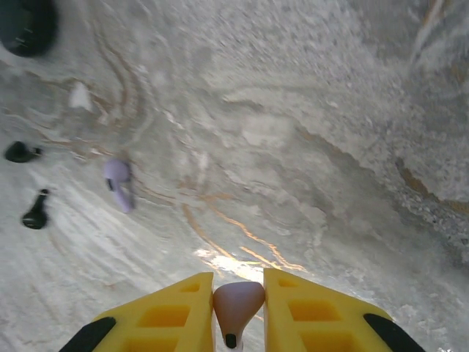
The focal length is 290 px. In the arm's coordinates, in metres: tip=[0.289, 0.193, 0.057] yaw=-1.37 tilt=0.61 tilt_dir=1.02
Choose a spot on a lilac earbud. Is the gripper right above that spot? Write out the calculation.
Lilac earbud: pixel (118, 172)
Spot straight below the gripper: (238, 284)
Error right in the image ≈ -0.095 m
Error up in the image ≈ 0.035 m
Image right, in the arm's axes = (cos(yaw), sin(yaw)) = (cos(-1.37), sin(-1.37)) = (0.199, -0.980)
Image up, in the arm's axes = (-sin(yaw), cos(yaw)) = (0.980, 0.199)
Move = error right × image right + error up × image up = -0.095 × (0.199, -0.980) + 0.035 × (0.980, 0.199) = (0.015, 0.100) m
Goal = tip + move = (0.289, 0.193) + (0.015, 0.100) = (0.304, 0.293) m
Distance to move = √(0.015² + 0.100²) = 0.101 m
Lined up (within 0.02 m)? 0.101 ≥ 0.02, so no
